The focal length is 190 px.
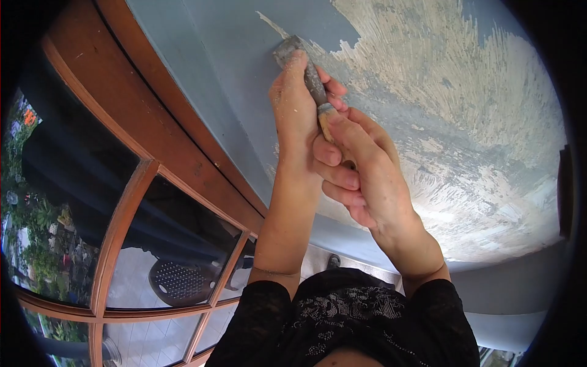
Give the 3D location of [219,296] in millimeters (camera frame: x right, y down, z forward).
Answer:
(-205, 320, 486)

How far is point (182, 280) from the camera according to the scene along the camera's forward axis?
3.558ft

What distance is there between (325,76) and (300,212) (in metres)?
0.150

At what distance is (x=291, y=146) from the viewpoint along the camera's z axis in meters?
0.170

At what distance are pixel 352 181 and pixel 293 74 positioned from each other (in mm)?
106

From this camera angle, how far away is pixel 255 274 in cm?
27.1

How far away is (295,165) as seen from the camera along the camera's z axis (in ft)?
0.593

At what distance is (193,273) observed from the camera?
47.98 inches

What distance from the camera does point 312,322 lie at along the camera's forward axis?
0.207 metres

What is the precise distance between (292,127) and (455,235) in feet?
1.718

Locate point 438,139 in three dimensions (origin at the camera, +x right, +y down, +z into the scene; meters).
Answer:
(0.197, -0.068, 0.176)

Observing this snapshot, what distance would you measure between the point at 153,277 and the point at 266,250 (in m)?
1.204

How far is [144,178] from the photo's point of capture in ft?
0.659

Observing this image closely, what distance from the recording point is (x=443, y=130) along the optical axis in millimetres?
159

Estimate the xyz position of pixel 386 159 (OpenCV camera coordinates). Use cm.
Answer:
(7.1, -2.3, 11.8)

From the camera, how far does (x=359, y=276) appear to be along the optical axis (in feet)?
1.274

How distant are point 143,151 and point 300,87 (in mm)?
204
